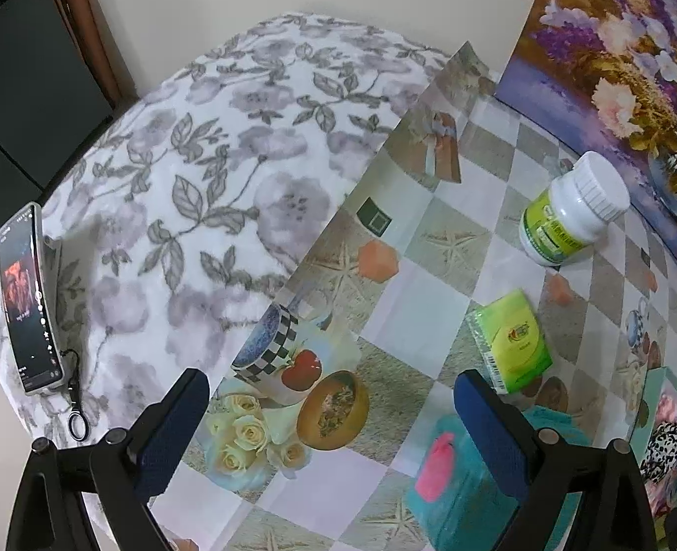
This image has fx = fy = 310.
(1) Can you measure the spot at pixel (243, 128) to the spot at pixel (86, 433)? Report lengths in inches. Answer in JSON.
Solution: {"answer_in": 12.5}
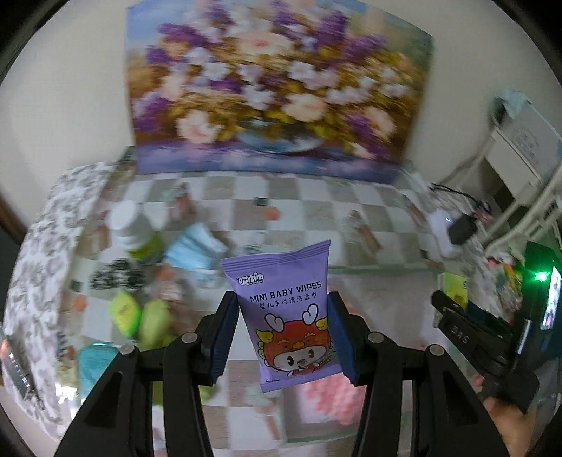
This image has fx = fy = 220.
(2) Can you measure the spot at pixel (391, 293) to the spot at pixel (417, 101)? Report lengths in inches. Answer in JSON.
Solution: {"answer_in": 15.7}
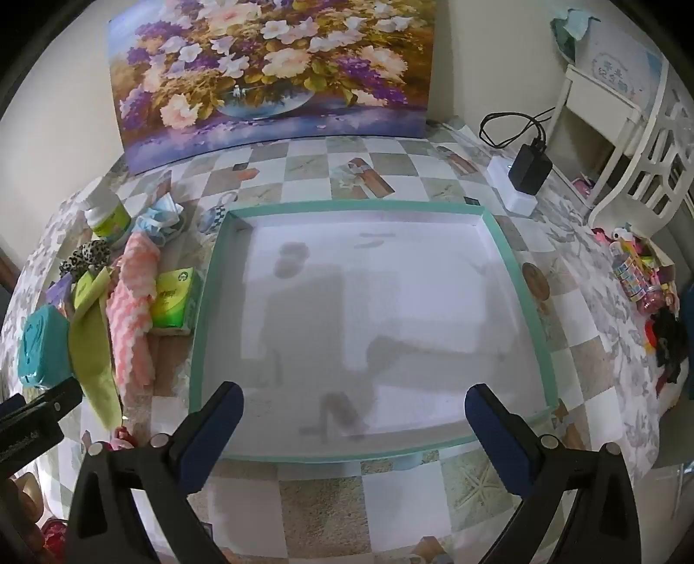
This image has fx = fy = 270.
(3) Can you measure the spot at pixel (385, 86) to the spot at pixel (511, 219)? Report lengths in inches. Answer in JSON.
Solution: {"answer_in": 12.0}
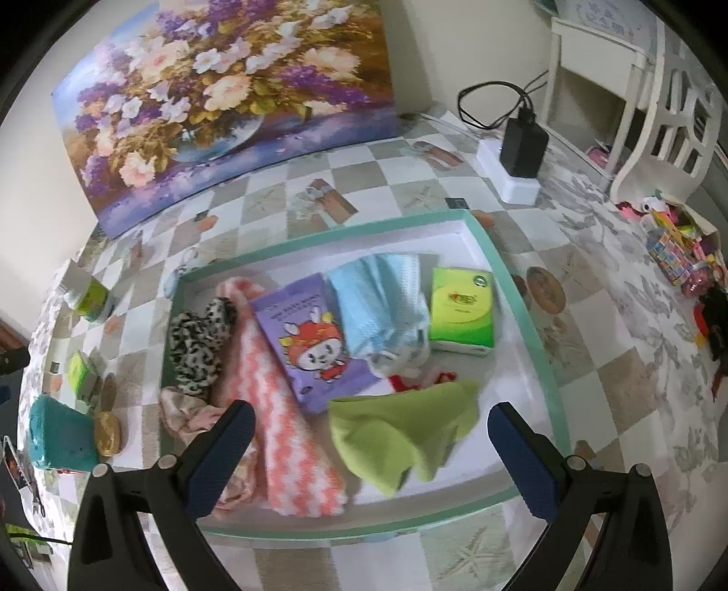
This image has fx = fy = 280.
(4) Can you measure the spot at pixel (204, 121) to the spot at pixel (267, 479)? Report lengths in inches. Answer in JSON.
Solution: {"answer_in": 18.7}
